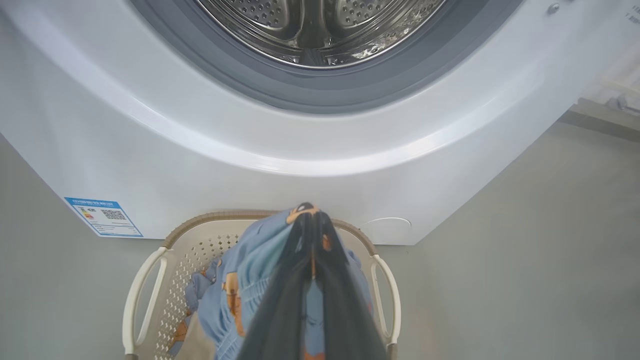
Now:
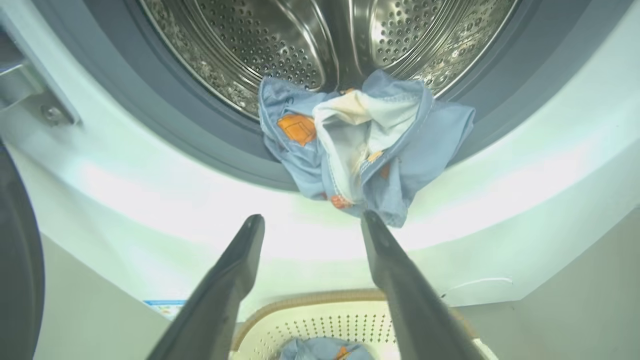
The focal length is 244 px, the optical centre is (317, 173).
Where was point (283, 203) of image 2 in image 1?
[238, 111]
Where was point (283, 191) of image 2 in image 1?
[241, 98]
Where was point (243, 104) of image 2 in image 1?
[210, 11]
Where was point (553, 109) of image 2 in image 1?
[459, 74]
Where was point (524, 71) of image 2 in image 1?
[447, 39]
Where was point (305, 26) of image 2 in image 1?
out of view
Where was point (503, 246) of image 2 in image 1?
[407, 185]
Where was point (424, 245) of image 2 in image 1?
[350, 172]
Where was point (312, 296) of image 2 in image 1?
[247, 212]
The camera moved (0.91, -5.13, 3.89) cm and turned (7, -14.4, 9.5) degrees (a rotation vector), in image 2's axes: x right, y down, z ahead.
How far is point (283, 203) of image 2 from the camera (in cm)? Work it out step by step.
Match in image 1: (238, 111)
Lens distortion: small
Corrected for the turn = (238, 111) rotated by (-7, 14.4, -9.5) degrees = (297, 152)
Parallax in y = 152 - 203 = -51 px
Pixels from centre = 152 - 173 = -21 px
Depth = (focal length · move down - pixels from centre · move ahead) / parallax = (244 · (-5.13) - (-21) · 3.89) / (-51) = (-1251.72 - (-81.69)) / (-51) = -1170.03 / (-51) = 22.9 cm
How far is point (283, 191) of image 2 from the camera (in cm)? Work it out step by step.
Match in image 1: (241, 98)
Lens distortion: small
Corrected for the turn = (241, 98) rotated by (-7, 14.4, -9.5) degrees = (298, 140)
Parallax in y = 140 - 191 = -51 px
Pixels from centre = 140 - 173 = -33 px
Depth = (focal length · move down - pixels from centre · move ahead) / parallax = (244 · (-5.13) - (-33) · 3.89) / (-51) = (-1251.72 - (-128.37)) / (-51) = -1123.35 / (-51) = 22.0 cm
